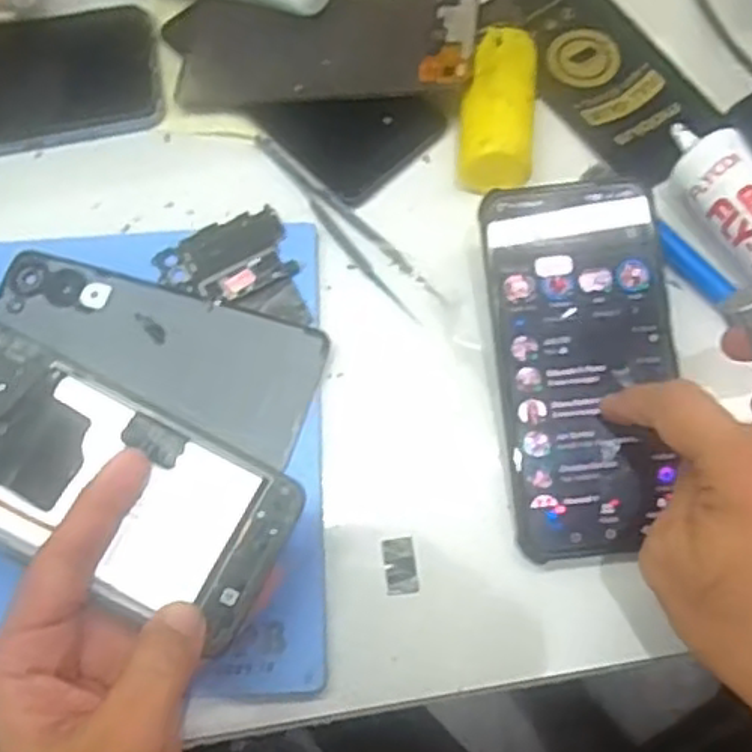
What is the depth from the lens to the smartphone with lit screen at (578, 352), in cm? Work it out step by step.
Edges: (564, 183), (609, 559)
True span across the view ~ 16.5 cm
Span in pixels = sqrt((609 - 564)**2 + (559 - 183)**2) = 379 px
Focal length ~ 850 px
Distance = focal length * true span / span in pixels = 850 * 16.5 / 379 = 37.0 cm
